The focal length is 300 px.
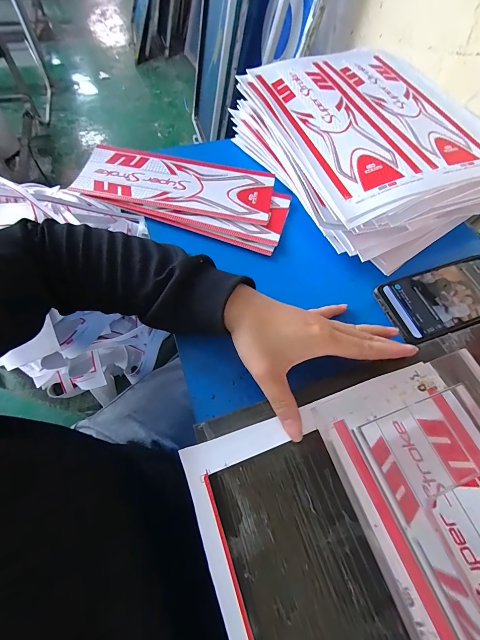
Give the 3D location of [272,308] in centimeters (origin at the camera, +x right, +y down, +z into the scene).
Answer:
(3.0, -1.2, 28.2)

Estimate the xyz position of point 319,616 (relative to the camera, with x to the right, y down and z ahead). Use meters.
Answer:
(0.053, 0.197, 0.223)

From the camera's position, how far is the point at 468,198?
0.359 metres

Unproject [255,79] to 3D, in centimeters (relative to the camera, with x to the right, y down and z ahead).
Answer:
(2.2, -36.6, 43.1)

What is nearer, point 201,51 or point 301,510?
point 301,510

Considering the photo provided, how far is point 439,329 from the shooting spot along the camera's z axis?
335mm

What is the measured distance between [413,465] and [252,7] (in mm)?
2139

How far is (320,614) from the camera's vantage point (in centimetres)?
22.4

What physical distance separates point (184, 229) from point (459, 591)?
0.407 metres

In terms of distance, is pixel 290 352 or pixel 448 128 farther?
pixel 448 128

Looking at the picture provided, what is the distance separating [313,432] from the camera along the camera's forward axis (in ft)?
0.891

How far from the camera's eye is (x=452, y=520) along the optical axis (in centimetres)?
25.0

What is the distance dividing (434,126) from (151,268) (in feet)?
1.367

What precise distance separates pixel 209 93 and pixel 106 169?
2.153 meters

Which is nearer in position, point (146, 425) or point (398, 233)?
point (398, 233)

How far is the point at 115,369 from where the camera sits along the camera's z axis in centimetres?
70.6

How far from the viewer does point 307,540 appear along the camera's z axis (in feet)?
0.787

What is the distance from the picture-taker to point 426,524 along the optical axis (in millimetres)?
241

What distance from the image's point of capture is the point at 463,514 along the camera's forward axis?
0.252 m

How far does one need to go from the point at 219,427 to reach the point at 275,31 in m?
1.803

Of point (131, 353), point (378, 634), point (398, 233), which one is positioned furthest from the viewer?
point (131, 353)

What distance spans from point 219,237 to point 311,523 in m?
0.303

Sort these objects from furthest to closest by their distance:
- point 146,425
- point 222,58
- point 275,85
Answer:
point 222,58
point 146,425
point 275,85
